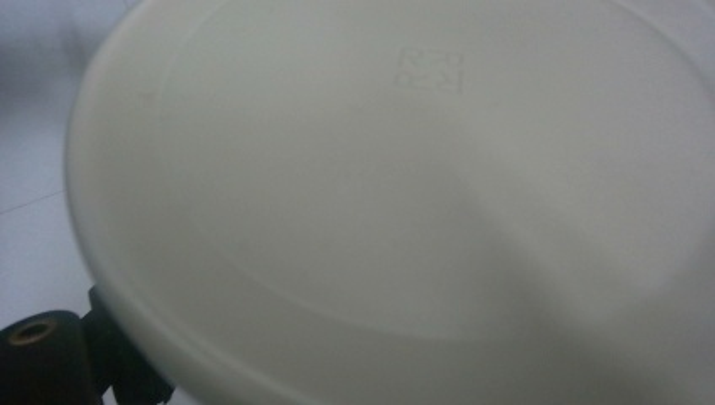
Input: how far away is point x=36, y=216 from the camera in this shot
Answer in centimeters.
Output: It's about 19 cm away.
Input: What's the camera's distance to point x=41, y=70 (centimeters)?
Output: Roughly 26 cm.
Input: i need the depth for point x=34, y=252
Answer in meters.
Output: The depth is 0.18 m.
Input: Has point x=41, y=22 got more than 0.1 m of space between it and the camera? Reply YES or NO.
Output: YES
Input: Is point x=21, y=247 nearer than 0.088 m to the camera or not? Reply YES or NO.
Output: NO
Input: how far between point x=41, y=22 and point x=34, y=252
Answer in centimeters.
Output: approx 22 cm
